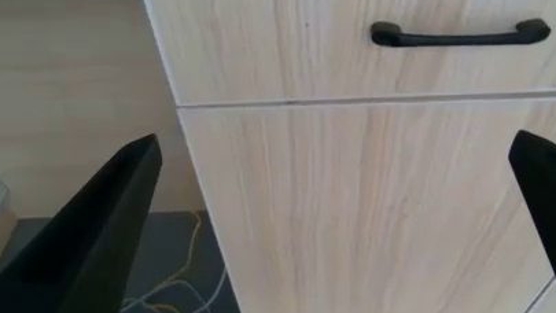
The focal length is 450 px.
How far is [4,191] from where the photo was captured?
52.04 inches

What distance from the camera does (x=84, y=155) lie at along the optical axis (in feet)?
3.997

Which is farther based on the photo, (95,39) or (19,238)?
(19,238)

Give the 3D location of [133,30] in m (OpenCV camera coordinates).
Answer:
(-0.290, -0.255, 0.945)

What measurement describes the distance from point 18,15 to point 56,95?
200 millimetres

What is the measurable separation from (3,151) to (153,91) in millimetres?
456

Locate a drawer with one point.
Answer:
[280, 44]

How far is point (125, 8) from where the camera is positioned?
2.981 feet

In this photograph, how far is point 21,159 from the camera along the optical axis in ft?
4.002

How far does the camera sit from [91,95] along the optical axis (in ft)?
3.503

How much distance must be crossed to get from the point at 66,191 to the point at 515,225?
1201mm

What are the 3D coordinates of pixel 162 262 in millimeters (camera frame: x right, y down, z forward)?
(-321, 302, 1293)

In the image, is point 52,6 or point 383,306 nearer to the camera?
point 383,306

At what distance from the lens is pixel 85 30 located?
3.094ft

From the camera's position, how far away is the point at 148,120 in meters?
1.127

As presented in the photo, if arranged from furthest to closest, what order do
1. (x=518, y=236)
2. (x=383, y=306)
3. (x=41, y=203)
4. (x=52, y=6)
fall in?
1. (x=41, y=203)
2. (x=52, y=6)
3. (x=383, y=306)
4. (x=518, y=236)

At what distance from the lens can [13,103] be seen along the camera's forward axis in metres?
1.078

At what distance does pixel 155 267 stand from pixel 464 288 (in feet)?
2.976
